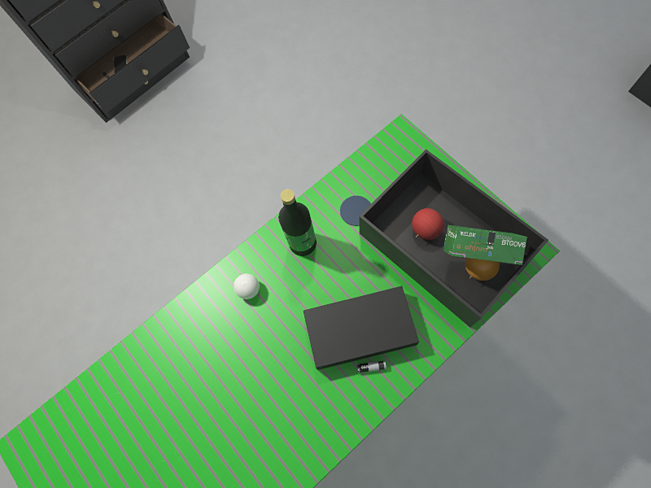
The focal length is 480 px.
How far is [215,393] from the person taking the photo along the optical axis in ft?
3.917

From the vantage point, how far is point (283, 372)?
3.936 ft

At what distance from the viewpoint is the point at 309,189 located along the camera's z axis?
1371 mm

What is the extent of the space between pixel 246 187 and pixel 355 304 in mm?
1375

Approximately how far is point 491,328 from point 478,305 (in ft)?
3.117

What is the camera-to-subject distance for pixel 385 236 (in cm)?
117.9

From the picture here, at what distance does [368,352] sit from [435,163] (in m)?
0.522

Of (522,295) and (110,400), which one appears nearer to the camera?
(110,400)

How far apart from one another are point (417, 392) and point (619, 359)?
863 mm

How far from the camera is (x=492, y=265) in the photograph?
3.856 feet

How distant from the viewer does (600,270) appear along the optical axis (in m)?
2.141

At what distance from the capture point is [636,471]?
1.861m

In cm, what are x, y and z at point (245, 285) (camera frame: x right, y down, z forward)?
(-20.4, 10.7, 121.6)

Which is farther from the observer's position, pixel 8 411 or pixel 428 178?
pixel 8 411

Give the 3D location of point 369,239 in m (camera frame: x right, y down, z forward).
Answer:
(0.119, -0.012, 1.283)

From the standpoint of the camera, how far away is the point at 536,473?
6.171ft

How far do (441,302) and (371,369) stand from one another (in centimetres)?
25.0

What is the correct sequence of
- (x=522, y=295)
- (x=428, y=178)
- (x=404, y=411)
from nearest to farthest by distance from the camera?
(x=428, y=178) < (x=404, y=411) < (x=522, y=295)

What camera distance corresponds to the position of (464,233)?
1.082m

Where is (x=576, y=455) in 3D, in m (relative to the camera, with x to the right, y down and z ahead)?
(0.997, 0.839, 1.894)

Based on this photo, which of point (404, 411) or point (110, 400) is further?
point (404, 411)

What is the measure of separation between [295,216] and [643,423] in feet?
5.772

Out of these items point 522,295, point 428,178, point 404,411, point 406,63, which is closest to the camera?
point 428,178
